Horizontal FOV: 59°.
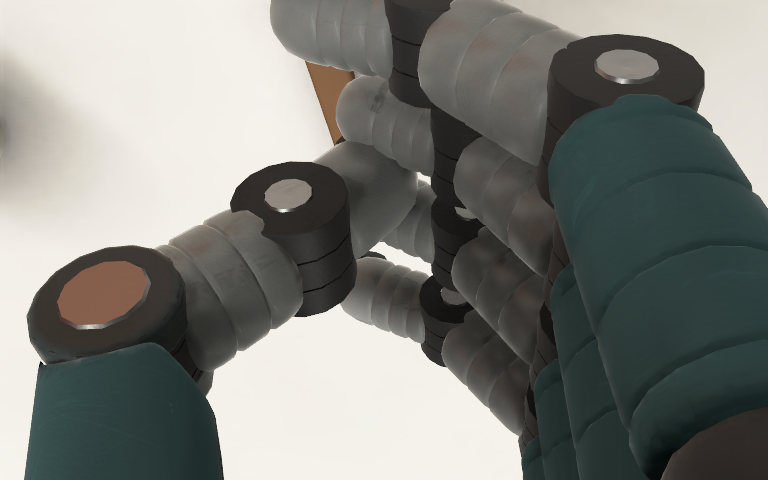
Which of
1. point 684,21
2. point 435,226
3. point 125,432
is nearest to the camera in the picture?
point 125,432

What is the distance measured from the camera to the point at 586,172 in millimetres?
70

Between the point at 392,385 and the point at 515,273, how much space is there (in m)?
0.230

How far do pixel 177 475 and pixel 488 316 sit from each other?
6.3cm

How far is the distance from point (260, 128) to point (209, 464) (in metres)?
0.160

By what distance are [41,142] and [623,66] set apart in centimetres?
21.3

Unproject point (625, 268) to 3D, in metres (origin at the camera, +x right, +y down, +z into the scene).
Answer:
(0.021, 0.003, 0.060)

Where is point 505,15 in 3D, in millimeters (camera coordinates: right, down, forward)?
(16, -30, 90)

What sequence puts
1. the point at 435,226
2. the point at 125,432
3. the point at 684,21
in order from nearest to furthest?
the point at 125,432 → the point at 435,226 → the point at 684,21

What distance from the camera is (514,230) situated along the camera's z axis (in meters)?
0.104

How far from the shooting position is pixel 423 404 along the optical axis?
35.1 cm

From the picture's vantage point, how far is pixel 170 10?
202 mm

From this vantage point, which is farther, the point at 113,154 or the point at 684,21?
the point at 113,154

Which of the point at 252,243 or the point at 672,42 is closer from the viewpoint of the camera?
the point at 252,243

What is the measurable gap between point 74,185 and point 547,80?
211 mm

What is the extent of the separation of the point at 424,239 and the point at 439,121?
0.093ft

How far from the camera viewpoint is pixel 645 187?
6.3 cm

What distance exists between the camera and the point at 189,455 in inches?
3.35

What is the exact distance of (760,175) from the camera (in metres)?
0.253

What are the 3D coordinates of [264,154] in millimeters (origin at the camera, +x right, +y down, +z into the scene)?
(-42, -30, 239)

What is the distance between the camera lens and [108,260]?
0.347 feet

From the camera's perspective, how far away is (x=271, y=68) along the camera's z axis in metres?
0.216
